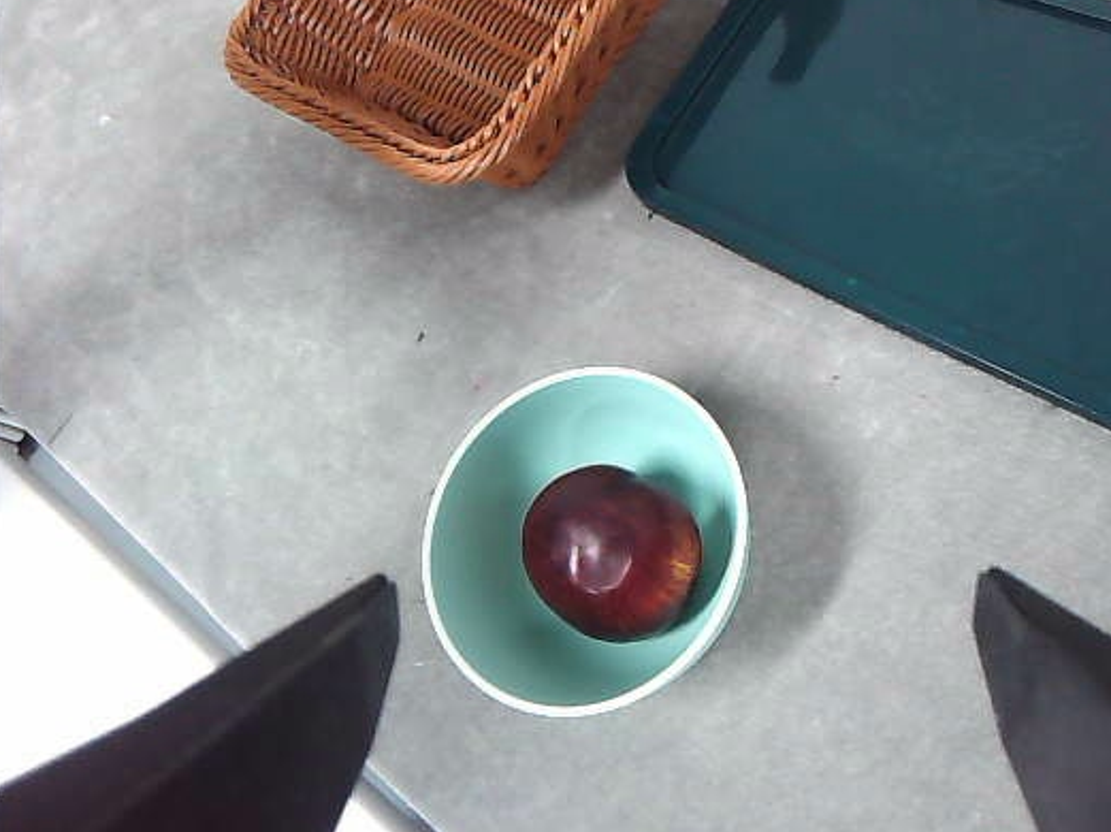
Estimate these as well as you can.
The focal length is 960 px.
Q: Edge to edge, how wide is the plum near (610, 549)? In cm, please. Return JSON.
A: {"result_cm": 6.4}
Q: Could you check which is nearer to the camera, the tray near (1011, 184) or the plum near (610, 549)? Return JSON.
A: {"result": "plum"}
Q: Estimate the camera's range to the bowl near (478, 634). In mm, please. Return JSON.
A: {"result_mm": 352}
